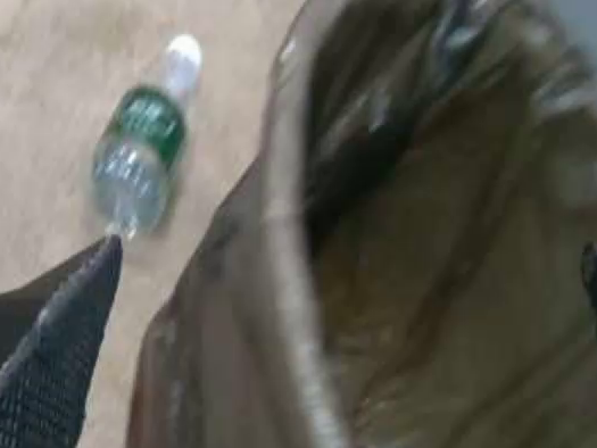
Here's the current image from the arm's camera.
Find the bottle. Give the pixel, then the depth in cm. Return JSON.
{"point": [142, 155], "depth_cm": 36.3}
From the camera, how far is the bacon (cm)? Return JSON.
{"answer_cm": null}
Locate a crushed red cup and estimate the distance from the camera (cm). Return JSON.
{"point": null, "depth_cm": null}
